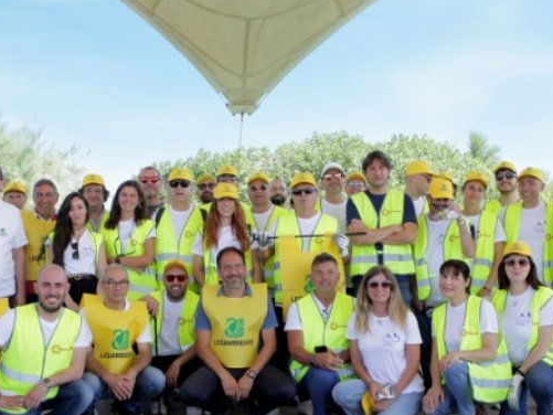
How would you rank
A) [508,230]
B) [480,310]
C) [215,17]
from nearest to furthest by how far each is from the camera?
[480,310], [508,230], [215,17]

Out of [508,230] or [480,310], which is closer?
[480,310]

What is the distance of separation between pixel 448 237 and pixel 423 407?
1606 mm

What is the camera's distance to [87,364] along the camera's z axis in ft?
19.0

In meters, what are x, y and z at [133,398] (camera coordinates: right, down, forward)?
(-1.07, 1.43, 5.92)

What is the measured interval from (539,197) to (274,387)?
2889 mm

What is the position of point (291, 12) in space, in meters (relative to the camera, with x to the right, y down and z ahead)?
(0.21, -2.81, 11.87)

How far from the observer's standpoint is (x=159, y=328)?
6.58 metres

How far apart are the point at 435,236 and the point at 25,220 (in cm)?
354

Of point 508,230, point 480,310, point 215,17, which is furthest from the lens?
point 215,17

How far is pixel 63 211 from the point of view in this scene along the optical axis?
21.5 ft

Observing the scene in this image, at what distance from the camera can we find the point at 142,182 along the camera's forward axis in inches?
298

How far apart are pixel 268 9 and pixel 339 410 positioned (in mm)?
6986

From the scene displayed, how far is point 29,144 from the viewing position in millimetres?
28611

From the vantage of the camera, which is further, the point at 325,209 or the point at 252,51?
the point at 252,51

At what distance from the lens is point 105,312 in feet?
19.5

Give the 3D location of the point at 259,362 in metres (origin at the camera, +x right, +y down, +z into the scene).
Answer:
(-0.13, 1.18, 6.12)

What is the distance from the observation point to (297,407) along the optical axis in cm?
692

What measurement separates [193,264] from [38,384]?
1.89 metres

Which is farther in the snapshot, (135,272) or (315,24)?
(315,24)

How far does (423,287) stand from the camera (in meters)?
6.80

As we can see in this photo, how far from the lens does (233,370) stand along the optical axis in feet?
20.4

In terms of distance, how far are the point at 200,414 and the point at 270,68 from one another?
26.3 ft
